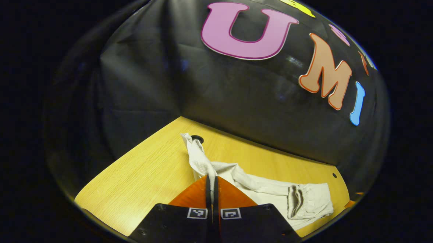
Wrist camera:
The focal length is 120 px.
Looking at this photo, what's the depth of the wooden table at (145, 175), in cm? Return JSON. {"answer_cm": 20.8}
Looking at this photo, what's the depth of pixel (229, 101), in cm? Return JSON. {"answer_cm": 41.8}
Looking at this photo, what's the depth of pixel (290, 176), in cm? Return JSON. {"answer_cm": 32.4}
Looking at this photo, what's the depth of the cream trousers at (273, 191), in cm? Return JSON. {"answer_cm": 24.3}
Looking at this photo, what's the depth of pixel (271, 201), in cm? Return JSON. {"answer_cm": 21.6}
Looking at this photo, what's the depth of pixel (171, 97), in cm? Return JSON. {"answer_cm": 45.6}
